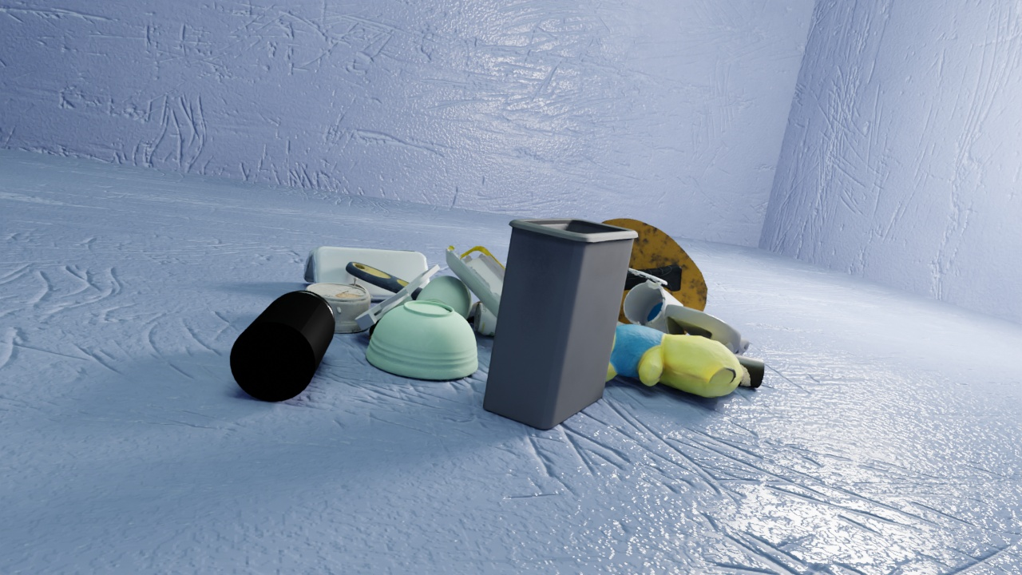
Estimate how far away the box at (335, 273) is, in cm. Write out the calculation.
Edge pixels: (305, 263), (427, 269)
True span across the view: about 21.7 cm
Span in pixels = sqrt((427 - 305)^2 + (269 - 263)^2) = 122 px
Focal length: about 730 px
Distance = focal length * true span / span in pixels = 730 * 21.7 / 122 = 129.8 cm
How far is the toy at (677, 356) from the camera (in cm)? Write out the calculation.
Edge pixels: (612, 348), (744, 375)
True span across the view: about 19.0 cm
Span in pixels = sqrt((744 - 612)^2 + (375 - 348)^2) = 135 px
Distance = focal length * true span / span in pixels = 730 * 19.0 / 135 = 102.7 cm
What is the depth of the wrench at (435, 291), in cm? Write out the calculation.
Edge pixels: (348, 262), (471, 306)
True span across the view: about 21.5 cm
Span in pixels = sqrt((471 - 348)^2 + (306 - 262)^2) = 131 px
Distance = focal length * true span / span in pixels = 730 * 21.5 / 131 = 119.8 cm
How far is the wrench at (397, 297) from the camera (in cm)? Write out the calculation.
Edge pixels: (358, 326), (439, 265)
True span across the view: about 15.5 cm
Span in pixels = sqrt((439 - 358)^2 + (326 - 265)^2) = 101 px
Distance = focal length * true span / span in pixels = 730 * 15.5 / 101 = 112.0 cm
